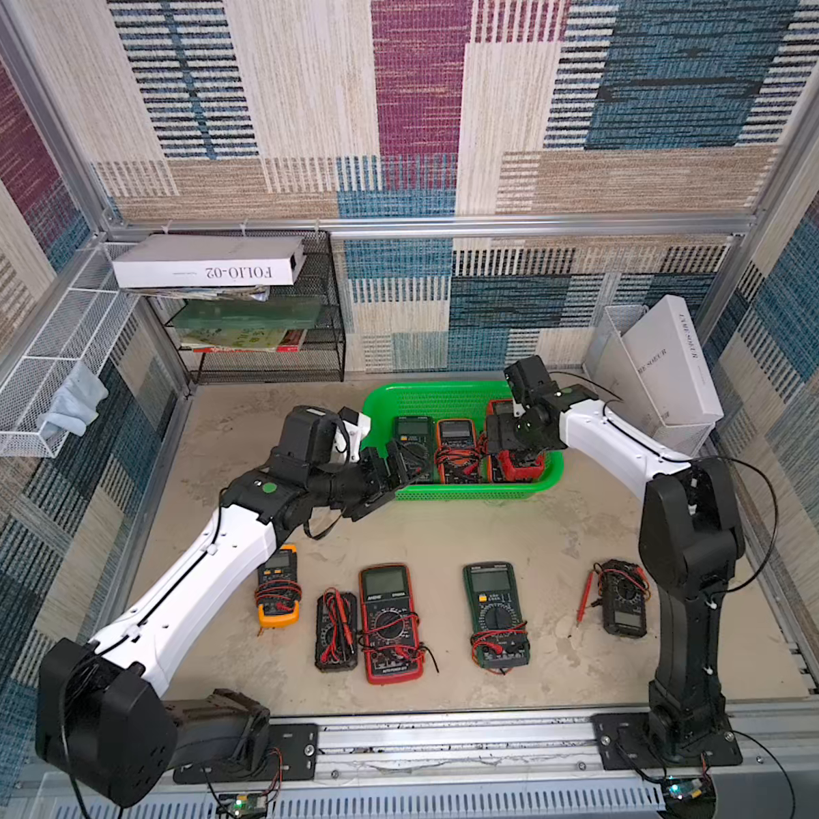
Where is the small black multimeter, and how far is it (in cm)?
(611, 623), 83.3 cm
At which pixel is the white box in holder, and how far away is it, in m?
(665, 349), 0.983 m
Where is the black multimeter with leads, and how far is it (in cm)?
(336, 612), 83.9 cm
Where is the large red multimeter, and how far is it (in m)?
(390, 622), 0.830 m
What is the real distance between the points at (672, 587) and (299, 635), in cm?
58.4
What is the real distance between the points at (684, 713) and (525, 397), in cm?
45.7
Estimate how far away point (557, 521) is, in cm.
98.9
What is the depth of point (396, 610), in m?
0.849
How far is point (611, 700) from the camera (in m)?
0.796
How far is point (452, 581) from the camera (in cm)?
91.0
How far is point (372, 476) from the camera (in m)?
0.679
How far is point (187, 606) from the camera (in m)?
0.452
